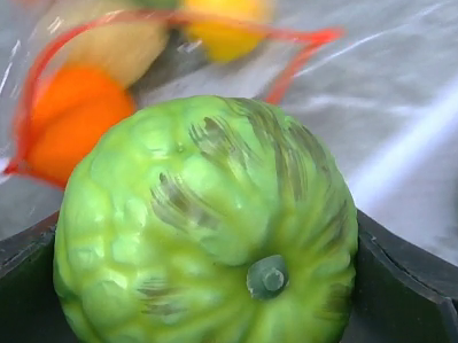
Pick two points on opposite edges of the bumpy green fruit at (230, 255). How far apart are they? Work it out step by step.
True size ~ 6.8 cm
Opposite edges: (55, 242), (355, 265)
Size in pixels = sqrt((355 - 55)**2 + (265 - 242)**2) = 301 px
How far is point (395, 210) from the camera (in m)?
0.299
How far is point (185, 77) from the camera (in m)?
0.359
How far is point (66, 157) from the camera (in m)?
0.263
